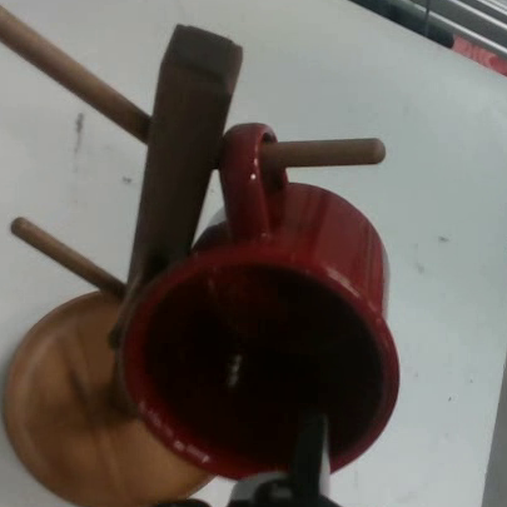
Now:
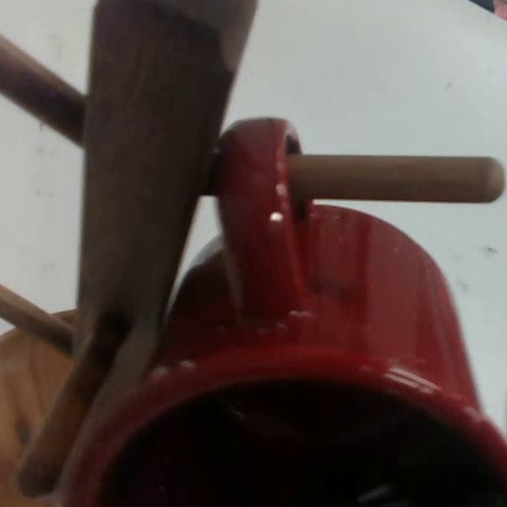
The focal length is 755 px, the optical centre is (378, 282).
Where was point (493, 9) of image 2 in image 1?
[451, 43]
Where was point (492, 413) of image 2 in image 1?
[446, 368]
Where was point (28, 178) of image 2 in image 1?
[66, 190]
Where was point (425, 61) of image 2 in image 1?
[385, 88]
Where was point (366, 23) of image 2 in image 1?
[335, 57]
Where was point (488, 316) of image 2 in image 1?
[442, 292]
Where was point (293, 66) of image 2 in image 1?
[275, 95]
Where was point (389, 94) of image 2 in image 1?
[356, 115]
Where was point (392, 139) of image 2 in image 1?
hidden
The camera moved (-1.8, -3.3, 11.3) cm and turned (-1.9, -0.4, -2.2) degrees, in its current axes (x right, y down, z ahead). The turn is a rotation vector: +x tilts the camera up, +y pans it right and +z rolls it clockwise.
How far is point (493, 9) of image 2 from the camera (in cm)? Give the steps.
In image 1: (451, 43)
Lens distortion: small
With the camera's turn undone = (451, 43) rotated by (1.9, 0.4, 2.2) degrees = (467, 18)
Parallax in x = 467 - 493 = -26 px
Pixels from centre = 467 - 378 = 89 px
Depth = (focal length · move right - pixels from centre · move ahead) / parallax = (755 · (-1.8) - 89 · 11.3) / (-26) = (-1359 - 1005.7) / (-26) = -2364.7 / (-26) = 90.9 cm
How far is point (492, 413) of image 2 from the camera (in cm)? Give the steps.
In image 1: (446, 368)
Lens distortion: small
With the camera's turn undone = (446, 368) rotated by (1.9, 0.4, 2.2) degrees = (448, 345)
Parallax in y = 345 - 413 = -68 px
Pixels from centre = 345 - 282 = 63 px
Depth = (focal length · move down - pixels from centre · move ahead) / parallax = (755 · (-3.3) - 63 · 11.3) / (-68) = (-2491.5 - 711.9) / (-68) = -3203.4 / (-68) = 47.1 cm
